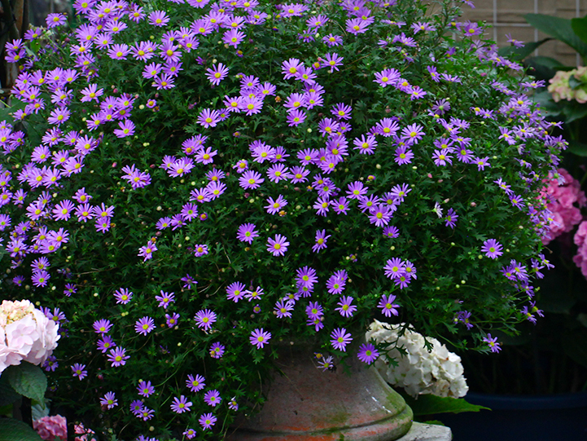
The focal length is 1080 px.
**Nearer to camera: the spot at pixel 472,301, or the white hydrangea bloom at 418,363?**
the spot at pixel 472,301

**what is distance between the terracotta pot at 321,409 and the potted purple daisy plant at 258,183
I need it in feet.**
1.0 ft

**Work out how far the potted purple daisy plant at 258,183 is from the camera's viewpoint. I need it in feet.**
4.1 ft

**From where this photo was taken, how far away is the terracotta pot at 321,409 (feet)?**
4.3 ft

